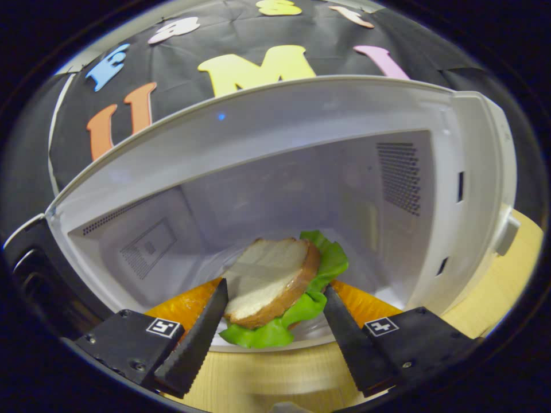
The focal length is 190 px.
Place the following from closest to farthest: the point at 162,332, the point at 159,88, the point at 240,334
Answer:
the point at 162,332 < the point at 240,334 < the point at 159,88

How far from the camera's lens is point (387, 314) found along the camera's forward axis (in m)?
0.077

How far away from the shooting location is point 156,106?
0.401m

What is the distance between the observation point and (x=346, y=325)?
0.077 m

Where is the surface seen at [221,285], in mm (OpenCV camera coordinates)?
(-41, 70, 126)

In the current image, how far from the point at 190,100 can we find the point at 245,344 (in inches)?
23.90

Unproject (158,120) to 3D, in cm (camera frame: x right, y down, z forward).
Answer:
(-34.9, -30.1, 41.5)

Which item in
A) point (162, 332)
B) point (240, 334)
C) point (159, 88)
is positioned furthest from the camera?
point (159, 88)

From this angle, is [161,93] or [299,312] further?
[161,93]

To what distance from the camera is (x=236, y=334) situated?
0.336ft

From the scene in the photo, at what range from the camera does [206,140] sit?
0.201 feet

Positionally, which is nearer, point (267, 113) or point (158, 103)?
point (267, 113)

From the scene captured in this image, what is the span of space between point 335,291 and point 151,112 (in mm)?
655

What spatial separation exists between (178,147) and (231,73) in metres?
0.556

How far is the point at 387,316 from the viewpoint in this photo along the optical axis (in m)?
0.068

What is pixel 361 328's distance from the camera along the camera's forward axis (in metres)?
0.067

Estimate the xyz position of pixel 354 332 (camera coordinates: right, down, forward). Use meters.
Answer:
(0.041, 0.071, 0.066)

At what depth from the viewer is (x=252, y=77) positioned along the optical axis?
41.6cm

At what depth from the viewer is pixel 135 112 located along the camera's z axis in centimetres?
39.4

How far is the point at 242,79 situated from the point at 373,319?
62.2 cm

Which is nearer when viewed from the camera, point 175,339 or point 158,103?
point 175,339

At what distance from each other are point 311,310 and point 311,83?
14.6 cm

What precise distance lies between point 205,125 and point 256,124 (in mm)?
19
